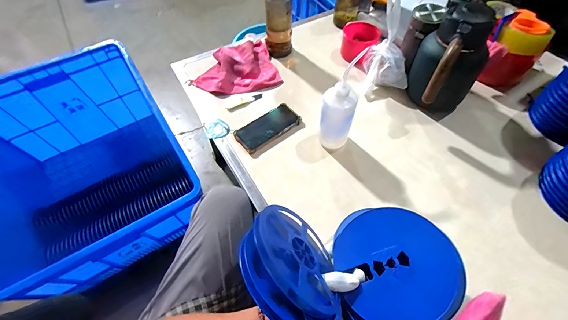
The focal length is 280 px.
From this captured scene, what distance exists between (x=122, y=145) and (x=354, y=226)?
44.85 inches

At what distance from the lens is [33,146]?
3.414ft

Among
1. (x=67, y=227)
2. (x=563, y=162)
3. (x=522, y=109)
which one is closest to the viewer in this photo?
(x=563, y=162)

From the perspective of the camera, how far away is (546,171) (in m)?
0.600

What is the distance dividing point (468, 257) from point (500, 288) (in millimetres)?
68

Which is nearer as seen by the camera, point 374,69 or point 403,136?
point 403,136

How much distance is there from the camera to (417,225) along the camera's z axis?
436mm

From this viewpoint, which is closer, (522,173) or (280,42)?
(522,173)

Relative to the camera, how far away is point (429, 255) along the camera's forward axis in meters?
0.415

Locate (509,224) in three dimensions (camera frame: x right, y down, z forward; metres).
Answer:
(0.446, 0.127, 0.561)

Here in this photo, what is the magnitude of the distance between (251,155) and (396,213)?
1.128 feet

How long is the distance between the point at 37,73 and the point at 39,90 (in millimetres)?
74

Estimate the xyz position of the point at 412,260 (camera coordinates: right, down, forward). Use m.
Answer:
(0.191, 0.149, 0.422)

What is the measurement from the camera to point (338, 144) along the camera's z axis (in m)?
0.661

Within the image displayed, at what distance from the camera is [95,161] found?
121.7 cm

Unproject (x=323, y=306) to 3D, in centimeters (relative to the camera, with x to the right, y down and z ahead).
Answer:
(5.1, 19.3, 37.2)

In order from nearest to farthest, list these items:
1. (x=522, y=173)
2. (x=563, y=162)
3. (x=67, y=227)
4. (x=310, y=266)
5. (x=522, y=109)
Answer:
(x=310, y=266) → (x=563, y=162) → (x=522, y=173) → (x=522, y=109) → (x=67, y=227)

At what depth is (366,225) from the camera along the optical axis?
0.464m

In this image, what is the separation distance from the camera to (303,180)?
629mm

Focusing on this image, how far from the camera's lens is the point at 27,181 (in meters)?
1.094

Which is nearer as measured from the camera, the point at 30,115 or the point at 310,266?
the point at 310,266

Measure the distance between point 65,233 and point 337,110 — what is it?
0.899m

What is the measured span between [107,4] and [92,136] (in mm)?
1451
